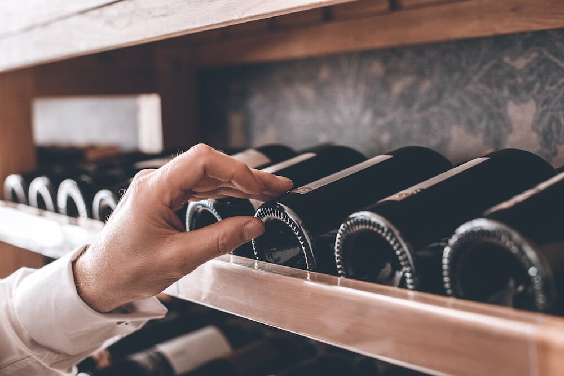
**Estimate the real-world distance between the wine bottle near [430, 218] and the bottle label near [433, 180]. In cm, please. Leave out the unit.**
5.6

